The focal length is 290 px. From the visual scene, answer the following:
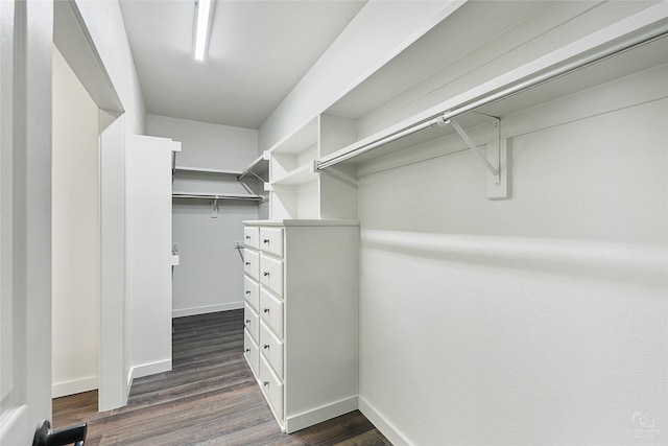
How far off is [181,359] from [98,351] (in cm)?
73

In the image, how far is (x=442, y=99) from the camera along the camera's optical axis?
1.35 m

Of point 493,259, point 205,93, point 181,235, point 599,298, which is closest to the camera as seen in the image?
point 599,298

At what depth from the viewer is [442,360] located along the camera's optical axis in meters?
1.38

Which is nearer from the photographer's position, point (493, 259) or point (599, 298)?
point (599, 298)

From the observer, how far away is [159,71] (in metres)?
2.73

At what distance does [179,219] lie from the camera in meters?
3.88

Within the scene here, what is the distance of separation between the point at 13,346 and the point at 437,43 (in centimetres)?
142

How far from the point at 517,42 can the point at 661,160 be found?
0.61m

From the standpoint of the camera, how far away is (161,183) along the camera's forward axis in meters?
2.47

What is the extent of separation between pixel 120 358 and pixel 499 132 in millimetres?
2564

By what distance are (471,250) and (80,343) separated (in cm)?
279

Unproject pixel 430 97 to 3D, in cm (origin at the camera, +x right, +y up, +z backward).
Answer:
(47, 61, -142)

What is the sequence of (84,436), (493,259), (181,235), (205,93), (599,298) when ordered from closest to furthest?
(84,436)
(599,298)
(493,259)
(205,93)
(181,235)

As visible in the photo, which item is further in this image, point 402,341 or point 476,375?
point 402,341

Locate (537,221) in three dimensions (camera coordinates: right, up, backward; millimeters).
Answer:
(708, 4, -1016)

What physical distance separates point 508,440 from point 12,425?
1.42m

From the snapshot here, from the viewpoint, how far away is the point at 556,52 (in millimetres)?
695

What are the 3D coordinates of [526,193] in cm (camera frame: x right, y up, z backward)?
(69, 10, -105)

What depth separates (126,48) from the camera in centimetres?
220

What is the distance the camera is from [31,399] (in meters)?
0.45

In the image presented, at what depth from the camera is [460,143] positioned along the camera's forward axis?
1.28 metres

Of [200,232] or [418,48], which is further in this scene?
[200,232]
